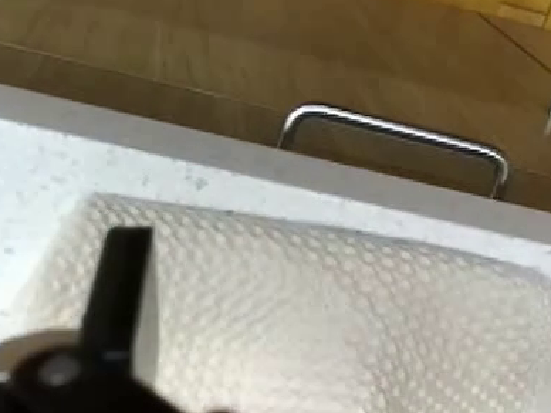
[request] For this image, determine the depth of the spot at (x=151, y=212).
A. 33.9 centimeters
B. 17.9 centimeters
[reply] A. 33.9 centimeters
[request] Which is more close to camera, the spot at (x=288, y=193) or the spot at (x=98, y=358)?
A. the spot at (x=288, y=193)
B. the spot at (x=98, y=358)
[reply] B. the spot at (x=98, y=358)
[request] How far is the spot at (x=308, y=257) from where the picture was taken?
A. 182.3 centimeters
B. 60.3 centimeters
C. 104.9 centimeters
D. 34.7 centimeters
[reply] D. 34.7 centimeters
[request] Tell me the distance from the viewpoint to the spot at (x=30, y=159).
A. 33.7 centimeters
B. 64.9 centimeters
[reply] A. 33.7 centimeters
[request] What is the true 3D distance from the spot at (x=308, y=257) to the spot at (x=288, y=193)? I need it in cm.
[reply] 2.5 centimeters
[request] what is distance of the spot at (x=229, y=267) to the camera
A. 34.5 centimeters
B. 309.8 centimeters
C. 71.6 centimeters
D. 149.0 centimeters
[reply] A. 34.5 centimeters
